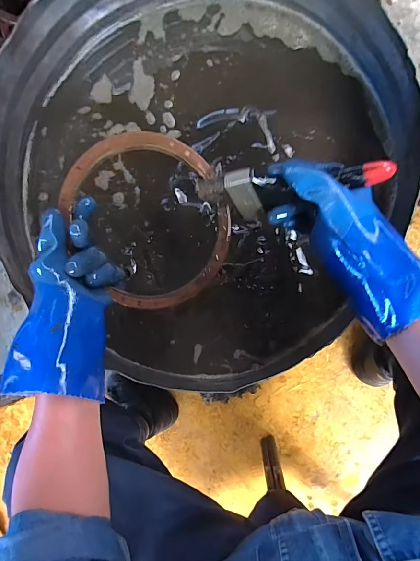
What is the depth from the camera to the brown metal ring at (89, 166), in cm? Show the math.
Edges: (144, 131), (144, 310)
True span across the line of sight ≈ 20.7 cm
Span in pixels = 310 − 131 = 179 px
Focal length ≈ 340 px
Distance from the camera = focal length × true span / span in pixels = 340 × 20.7 / 179 = 39.3 cm
